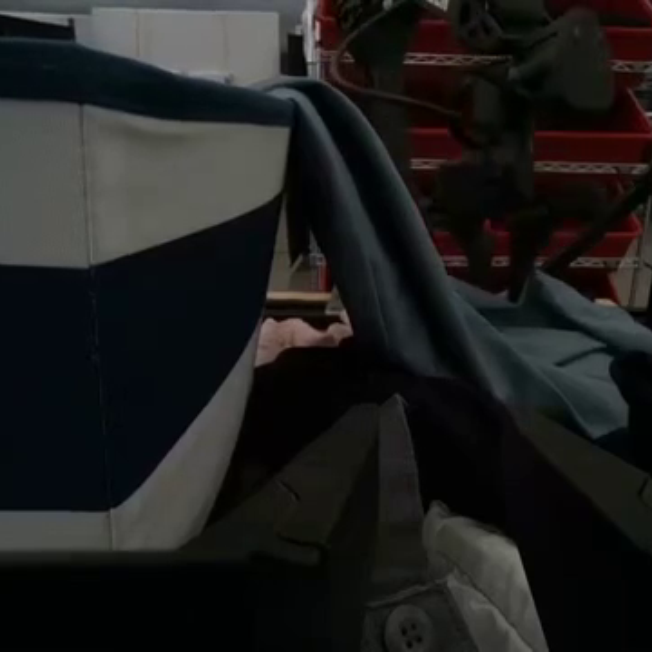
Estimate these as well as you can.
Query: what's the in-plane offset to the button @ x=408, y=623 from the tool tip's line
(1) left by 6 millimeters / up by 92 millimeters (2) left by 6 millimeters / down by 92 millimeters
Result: (2)
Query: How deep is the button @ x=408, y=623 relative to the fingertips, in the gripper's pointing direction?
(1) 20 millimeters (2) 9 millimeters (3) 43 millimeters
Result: (3)
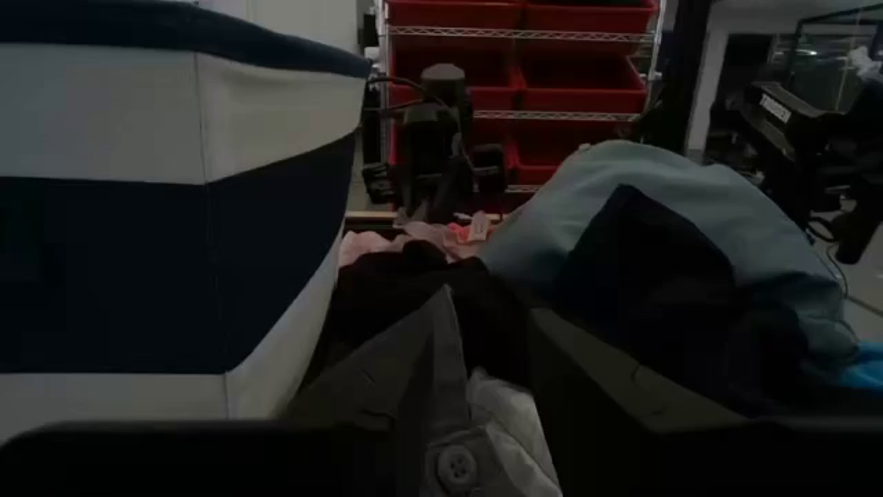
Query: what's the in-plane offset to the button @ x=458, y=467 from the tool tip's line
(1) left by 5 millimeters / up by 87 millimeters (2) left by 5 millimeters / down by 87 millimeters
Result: (2)
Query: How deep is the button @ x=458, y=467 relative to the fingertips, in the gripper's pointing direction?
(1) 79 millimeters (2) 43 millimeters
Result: (2)
